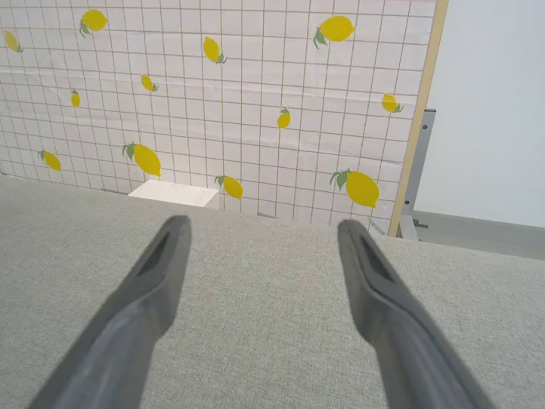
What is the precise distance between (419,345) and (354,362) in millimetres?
200

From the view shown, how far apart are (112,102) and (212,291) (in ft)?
2.703

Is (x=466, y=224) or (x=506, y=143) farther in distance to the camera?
(x=466, y=224)

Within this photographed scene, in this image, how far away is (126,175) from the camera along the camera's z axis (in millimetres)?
1049

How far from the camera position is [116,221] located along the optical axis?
0.406 meters

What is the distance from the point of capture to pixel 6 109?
1040 mm

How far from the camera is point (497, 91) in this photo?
90.7 cm

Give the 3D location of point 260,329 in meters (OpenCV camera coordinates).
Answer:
(-0.009, 0.090, 0.270)

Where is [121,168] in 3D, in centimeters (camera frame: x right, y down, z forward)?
(-43.5, -10.2, 104.2)

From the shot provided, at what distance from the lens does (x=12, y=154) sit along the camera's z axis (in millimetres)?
1116

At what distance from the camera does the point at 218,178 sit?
3.221 ft

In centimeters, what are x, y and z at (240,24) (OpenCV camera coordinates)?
(-6.9, -39.5, 79.8)

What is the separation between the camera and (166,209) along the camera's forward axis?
18.00 inches

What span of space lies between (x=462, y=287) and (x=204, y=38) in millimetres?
739

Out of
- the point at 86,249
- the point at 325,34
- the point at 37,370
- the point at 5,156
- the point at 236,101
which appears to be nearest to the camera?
the point at 37,370

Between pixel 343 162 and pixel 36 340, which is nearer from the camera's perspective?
pixel 36 340

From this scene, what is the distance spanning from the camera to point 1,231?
37.0 centimetres

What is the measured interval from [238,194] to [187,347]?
74.7 centimetres

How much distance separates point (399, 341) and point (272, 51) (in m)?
0.823

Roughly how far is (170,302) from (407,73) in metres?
0.805

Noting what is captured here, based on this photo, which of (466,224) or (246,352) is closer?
(246,352)

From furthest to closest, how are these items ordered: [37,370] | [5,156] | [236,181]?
[5,156], [236,181], [37,370]

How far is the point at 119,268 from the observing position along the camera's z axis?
323 millimetres
